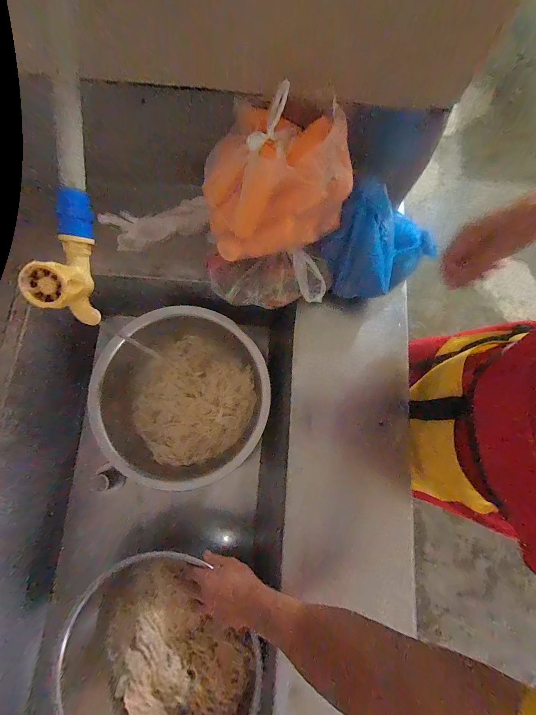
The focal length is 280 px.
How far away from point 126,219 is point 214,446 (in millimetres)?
467

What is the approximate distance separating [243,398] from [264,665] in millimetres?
445

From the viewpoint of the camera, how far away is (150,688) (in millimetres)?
459

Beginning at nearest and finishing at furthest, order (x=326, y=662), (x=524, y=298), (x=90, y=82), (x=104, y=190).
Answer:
1. (x=326, y=662)
2. (x=90, y=82)
3. (x=104, y=190)
4. (x=524, y=298)

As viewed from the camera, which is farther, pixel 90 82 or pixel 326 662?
pixel 90 82

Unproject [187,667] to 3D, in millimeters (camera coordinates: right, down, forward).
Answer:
(-135, 520, 464)

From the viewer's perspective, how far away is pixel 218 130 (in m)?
0.43

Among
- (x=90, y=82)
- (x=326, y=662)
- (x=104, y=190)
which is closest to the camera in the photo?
(x=326, y=662)

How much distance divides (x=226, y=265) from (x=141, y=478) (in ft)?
1.34

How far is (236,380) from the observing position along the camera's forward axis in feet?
1.92

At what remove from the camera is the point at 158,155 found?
1.551 feet

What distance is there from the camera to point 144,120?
1.412 feet

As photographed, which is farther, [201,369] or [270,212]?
[201,369]

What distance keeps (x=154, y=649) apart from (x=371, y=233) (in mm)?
792

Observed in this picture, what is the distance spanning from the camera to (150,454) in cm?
55.9

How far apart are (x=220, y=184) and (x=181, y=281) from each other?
0.672 ft

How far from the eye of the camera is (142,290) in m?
0.53

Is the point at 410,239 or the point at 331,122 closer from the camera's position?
the point at 331,122

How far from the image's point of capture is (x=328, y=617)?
35.0 centimetres

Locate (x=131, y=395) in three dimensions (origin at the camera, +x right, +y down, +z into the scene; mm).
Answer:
(-287, 81, 584)

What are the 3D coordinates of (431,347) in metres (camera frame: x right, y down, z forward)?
(0.346, -0.022, 0.586)

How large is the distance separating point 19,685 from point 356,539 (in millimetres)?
630

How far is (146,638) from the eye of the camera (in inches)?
19.47
